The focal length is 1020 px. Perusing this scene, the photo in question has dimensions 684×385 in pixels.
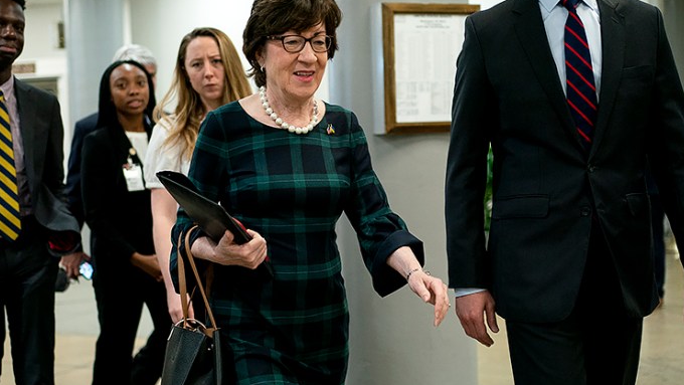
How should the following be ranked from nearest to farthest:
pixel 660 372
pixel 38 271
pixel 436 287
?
pixel 436 287, pixel 38 271, pixel 660 372

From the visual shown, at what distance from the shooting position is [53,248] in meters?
4.12

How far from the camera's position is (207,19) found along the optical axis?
545 inches

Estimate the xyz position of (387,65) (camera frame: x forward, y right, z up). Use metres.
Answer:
(4.38, 0.20, 0.54)

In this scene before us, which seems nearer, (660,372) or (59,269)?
(59,269)

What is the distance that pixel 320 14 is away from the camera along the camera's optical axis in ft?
9.06

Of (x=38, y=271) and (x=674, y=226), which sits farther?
(x=38, y=271)

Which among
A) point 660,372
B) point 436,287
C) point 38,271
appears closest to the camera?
point 436,287

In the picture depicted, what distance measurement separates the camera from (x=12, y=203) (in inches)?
158

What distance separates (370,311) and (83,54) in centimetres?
864

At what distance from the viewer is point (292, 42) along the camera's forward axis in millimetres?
2746

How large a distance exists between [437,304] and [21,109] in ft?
7.77

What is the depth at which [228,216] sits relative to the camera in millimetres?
2428

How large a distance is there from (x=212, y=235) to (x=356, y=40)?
7.05 ft

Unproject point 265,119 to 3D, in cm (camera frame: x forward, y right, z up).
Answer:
(277, -21, 20)

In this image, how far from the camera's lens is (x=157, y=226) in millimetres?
3849

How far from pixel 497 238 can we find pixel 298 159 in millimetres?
585

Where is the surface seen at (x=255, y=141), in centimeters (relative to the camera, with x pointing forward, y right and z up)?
(274, -23, 14)

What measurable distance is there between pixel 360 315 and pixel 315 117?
185 centimetres

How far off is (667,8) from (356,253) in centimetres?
1279

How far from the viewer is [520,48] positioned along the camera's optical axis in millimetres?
2774

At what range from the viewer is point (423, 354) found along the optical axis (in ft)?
14.8
